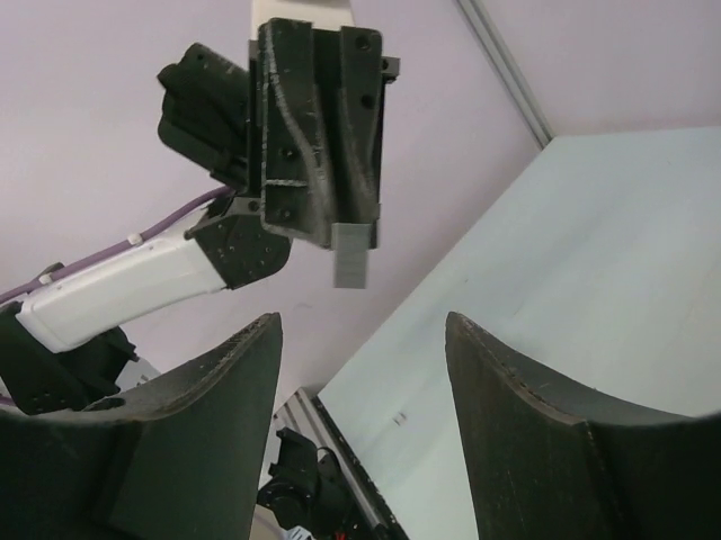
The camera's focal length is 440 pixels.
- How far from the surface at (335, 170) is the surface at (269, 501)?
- Close to 438 mm.
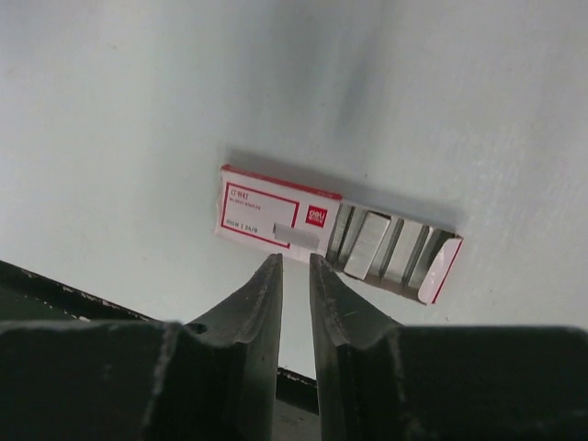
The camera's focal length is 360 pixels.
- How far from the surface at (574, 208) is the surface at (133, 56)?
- Close to 236 mm.
